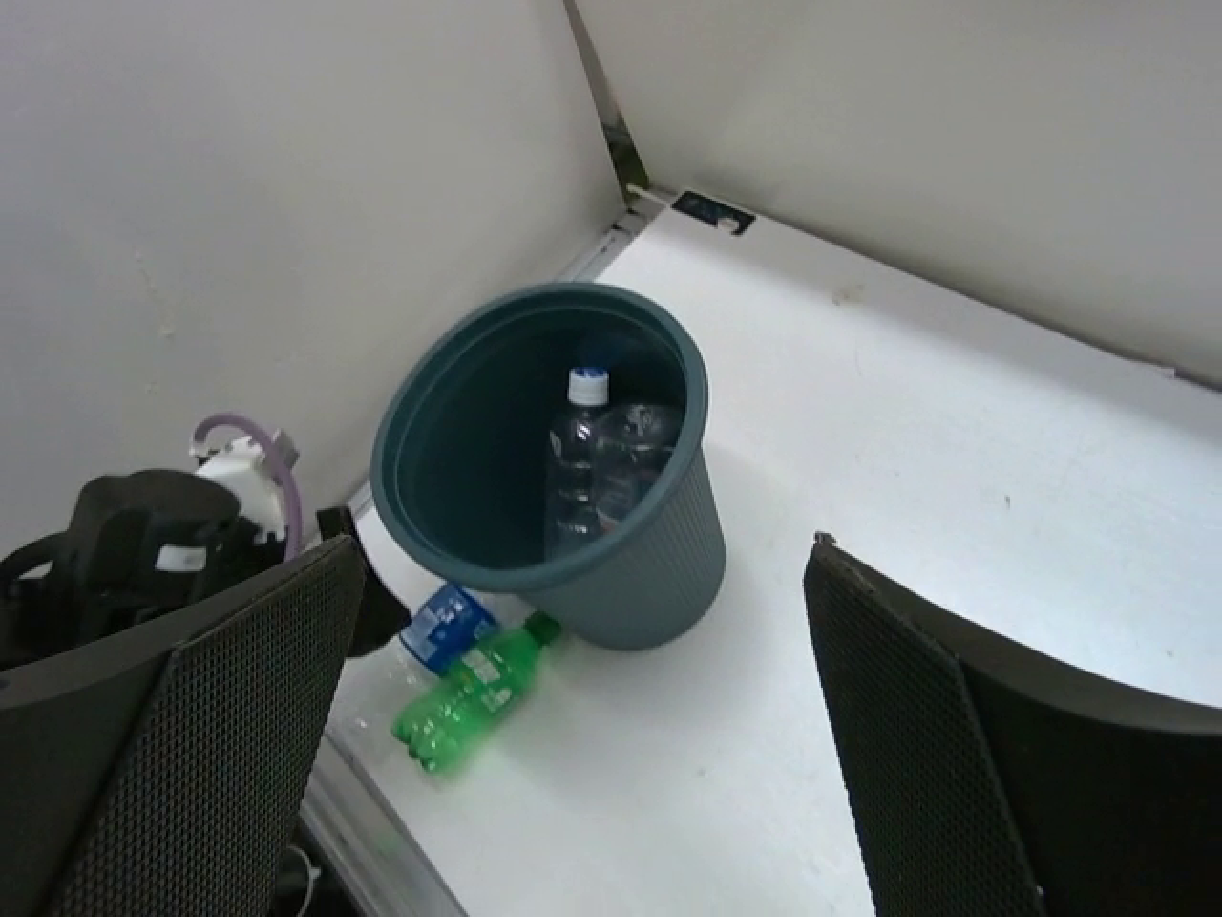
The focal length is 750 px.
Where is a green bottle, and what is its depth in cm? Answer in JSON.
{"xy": [443, 725], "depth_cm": 60.7}
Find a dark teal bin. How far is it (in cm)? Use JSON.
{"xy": [461, 453], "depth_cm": 57.7}
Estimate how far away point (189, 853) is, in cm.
9.0
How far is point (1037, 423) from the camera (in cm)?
63.3
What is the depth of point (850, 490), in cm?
65.6
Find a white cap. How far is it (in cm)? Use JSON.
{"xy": [587, 381], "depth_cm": 56.7}
